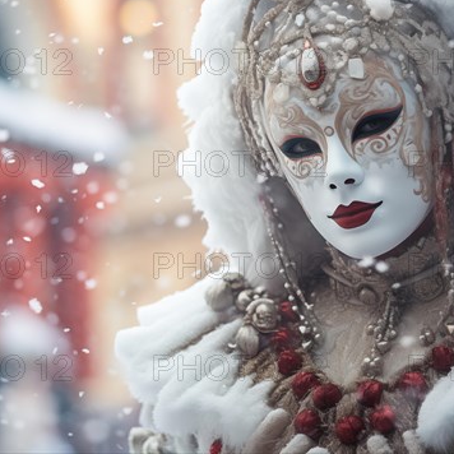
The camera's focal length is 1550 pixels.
estimated width of the white carnival mask:
0.15 m
the white carnival mask distance from viewpoint:
1.51 m
